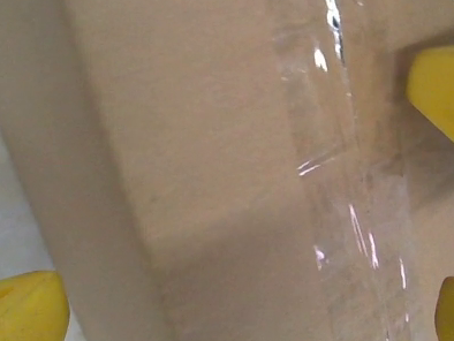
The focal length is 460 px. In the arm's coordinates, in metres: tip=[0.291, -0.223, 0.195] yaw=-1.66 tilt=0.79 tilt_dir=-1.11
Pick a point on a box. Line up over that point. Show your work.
Box: pixel (195, 27)
Going straight down, the gripper lands at: (214, 277)
Gap right in the image ≈ -0.006 m
Gap up in the image ≈ 0.057 m
Image right, in the arm's axes = (cos(yaw), sin(yaw)) = (cos(-1.66), sin(-1.66)) = (-0.089, -0.996)
Image up, in the arm's axes = (-sin(yaw), cos(yaw)) = (0.996, -0.089)
Move = gap right * image right + gap up * image up = -0.006 * (-0.089, -0.996) + 0.057 * (0.996, -0.089) = (0.057, 0.001) m
New position = tip + move = (0.291, -0.223) + (0.057, 0.001) = (0.348, -0.222) m
Length of the move = sqrt(0.057^2 + 0.001^2) = 0.057 m
Lined up already (within 0.02 m)? 0.057 >= 0.02, so no
